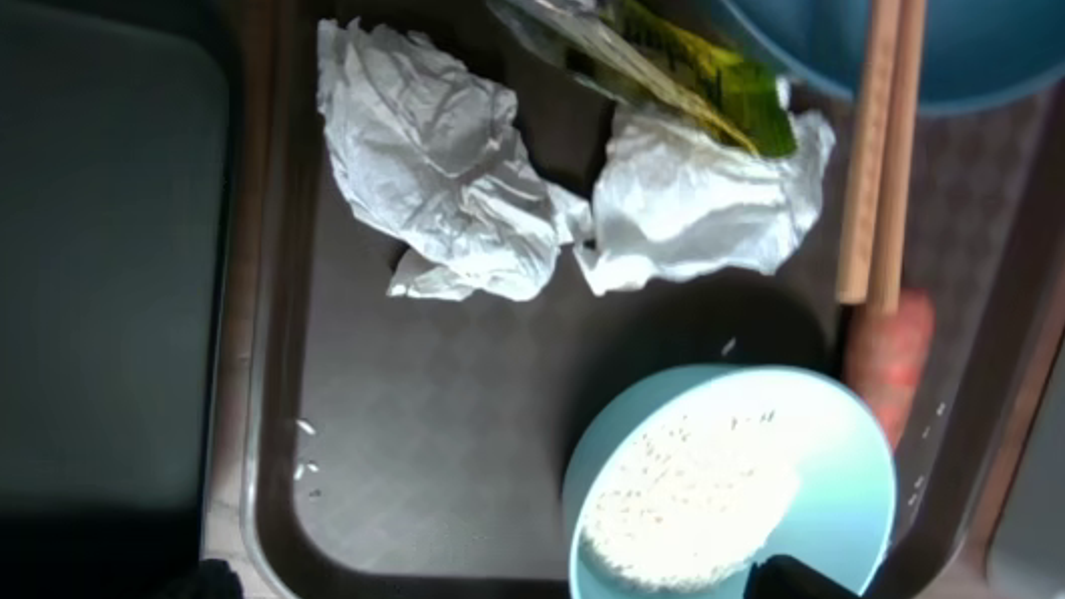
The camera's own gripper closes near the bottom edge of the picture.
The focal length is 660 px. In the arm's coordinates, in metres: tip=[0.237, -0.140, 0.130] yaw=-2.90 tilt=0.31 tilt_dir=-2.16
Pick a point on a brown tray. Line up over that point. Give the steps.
Brown tray: at (449, 392)
Spot straight below the gripper: (397, 361)
Gap right in the picture ≈ 0.018 m
Gap up in the picture ≈ -0.013 m
Picture right, in the arm's axes = (cos(yaw), sin(yaw)) = (cos(-2.90), sin(-2.90)) = (-0.971, -0.239)
Picture up, in the arm's axes = (-sin(yaw), cos(yaw)) = (0.239, -0.971)
Move = gap right × picture right + gap up × picture up = 0.018 × (-0.971, -0.239) + (-0.013) × (0.239, -0.971) = (-0.021, 0.008) m
Goal = tip + move = (0.237, -0.140) + (-0.021, 0.008) = (0.216, -0.132) m
Distance to move = √((-0.021)² + 0.008²) = 0.022 m
Already lined up (within 0.02 m)? 0.022 ≥ 0.02, so no
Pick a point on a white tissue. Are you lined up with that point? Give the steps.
White tissue: at (439, 181)
Spot straight below the gripper: (397, 361)
Gap right in the picture ≈ 0.010 m
Gap up in the picture ≈ 0.059 m
Picture right, in the arm's axes = (cos(yaw), sin(yaw)) = (cos(-2.90), sin(-2.90)) = (-0.971, -0.239)
Picture up, in the arm's axes = (-sin(yaw), cos(yaw)) = (0.239, -0.971)
Move = gap right × picture right + gap up × picture up = 0.010 × (-0.971, -0.239) + 0.059 × (0.239, -0.971) = (0.004, -0.060) m
Goal = tip + move = (0.237, -0.140) + (0.004, -0.060) = (0.241, -0.200) m
Distance to move = √(0.004² + (-0.060)²) = 0.060 m
Lined up (within 0.02 m)? 0.060 ≥ 0.02, so no
